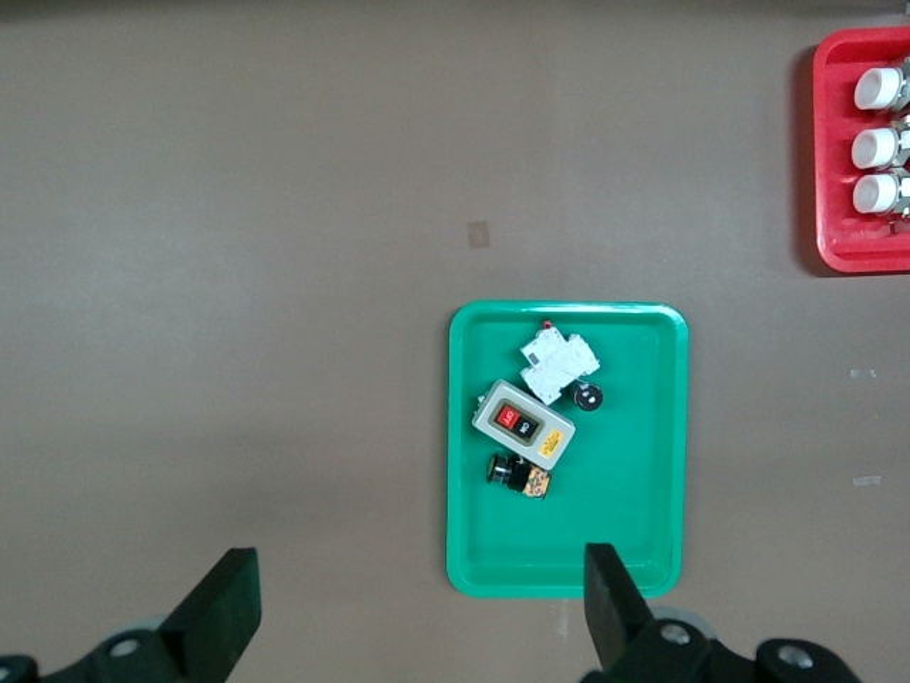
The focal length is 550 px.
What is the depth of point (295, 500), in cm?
63.4
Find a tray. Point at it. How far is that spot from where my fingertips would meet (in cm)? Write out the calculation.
Where the fingertips would meet: at (425, 556), depth ≈ 16.4 cm
Tray: at (514, 547), depth ≈ 63.7 cm
Forward = object depth − fingertip depth = 63.7 − 16.4 = 47.3 cm
Right of the fingertips ≈ 7.3 cm
Down from the fingertips ≈ 16.9 cm
Distance = √(forward² + right² + down²) = √(47.3² + 7.3² + 16.9²) = 50.8 cm
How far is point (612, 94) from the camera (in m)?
0.618
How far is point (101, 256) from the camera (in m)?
0.618
